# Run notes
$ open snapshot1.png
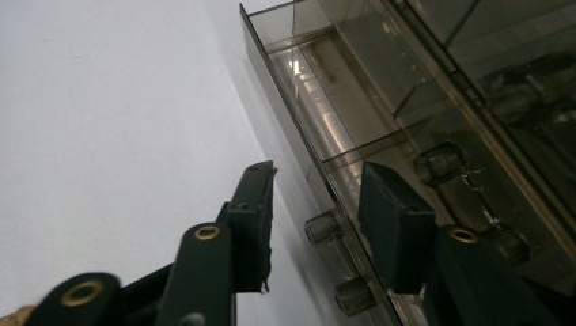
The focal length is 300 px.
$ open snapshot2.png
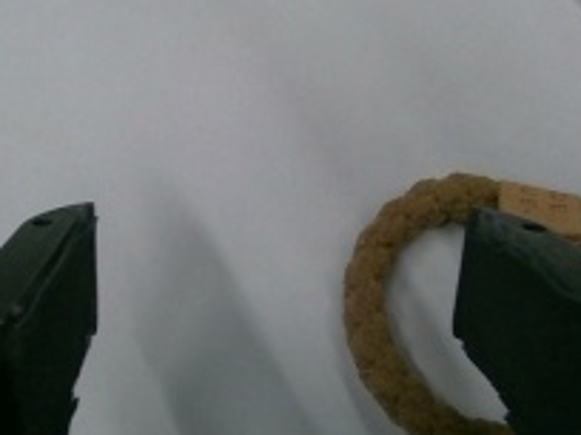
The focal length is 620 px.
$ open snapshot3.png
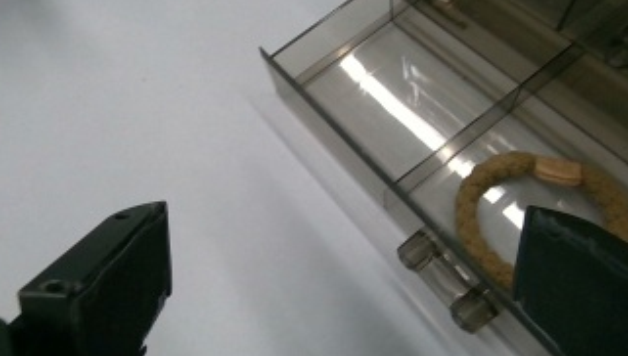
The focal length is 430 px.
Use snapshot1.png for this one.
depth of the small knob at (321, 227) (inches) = 4.1
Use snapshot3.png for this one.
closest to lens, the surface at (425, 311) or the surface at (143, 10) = surface at (425, 311)
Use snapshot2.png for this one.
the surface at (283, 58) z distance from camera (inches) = 5.6
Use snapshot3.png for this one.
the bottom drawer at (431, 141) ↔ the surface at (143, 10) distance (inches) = 7.1
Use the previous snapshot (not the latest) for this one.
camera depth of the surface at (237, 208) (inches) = 5.2
